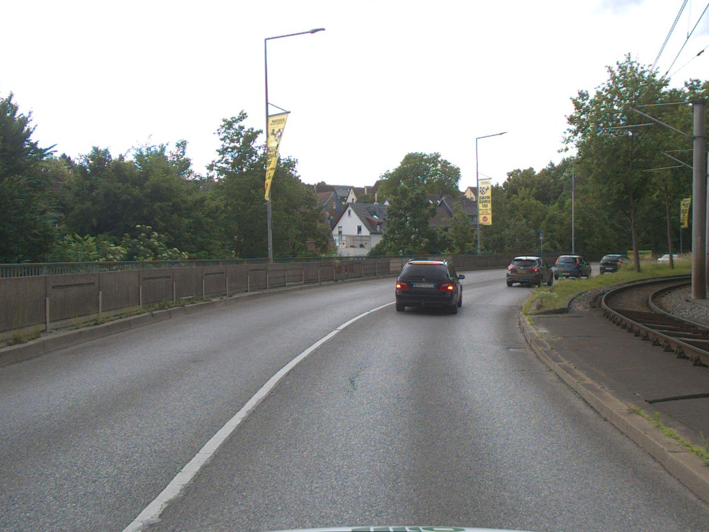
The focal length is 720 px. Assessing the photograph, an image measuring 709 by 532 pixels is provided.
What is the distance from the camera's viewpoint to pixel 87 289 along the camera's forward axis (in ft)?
44.3

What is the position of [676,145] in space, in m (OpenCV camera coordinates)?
(20.48, -7.29, 45.02)

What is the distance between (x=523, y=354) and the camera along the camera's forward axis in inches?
481

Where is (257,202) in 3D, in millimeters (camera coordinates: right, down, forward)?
(-5059, -3121, 37282)

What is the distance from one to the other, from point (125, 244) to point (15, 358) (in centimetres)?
2082

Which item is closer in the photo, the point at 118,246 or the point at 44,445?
the point at 44,445

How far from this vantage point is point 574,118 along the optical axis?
4664 cm

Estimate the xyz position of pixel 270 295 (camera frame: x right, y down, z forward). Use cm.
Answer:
(-295, 101, 2527)

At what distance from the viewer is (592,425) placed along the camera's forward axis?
6.71 m

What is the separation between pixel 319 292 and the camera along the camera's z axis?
93.0 ft

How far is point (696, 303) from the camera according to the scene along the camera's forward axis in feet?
72.9

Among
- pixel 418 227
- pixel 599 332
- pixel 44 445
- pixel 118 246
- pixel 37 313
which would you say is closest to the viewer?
pixel 44 445

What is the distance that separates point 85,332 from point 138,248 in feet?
60.6

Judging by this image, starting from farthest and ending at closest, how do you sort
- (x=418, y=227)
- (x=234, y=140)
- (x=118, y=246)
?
(x=418, y=227) > (x=234, y=140) > (x=118, y=246)

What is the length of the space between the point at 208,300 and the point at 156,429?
13.6m

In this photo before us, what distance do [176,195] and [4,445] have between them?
27677 millimetres

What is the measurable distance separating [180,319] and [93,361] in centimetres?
646

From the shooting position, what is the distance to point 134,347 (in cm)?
1171

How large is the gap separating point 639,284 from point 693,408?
103ft

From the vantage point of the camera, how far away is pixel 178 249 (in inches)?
1200

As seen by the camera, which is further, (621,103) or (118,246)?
(621,103)

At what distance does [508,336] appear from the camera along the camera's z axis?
14.8 meters

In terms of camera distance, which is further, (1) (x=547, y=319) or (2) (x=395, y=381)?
(1) (x=547, y=319)
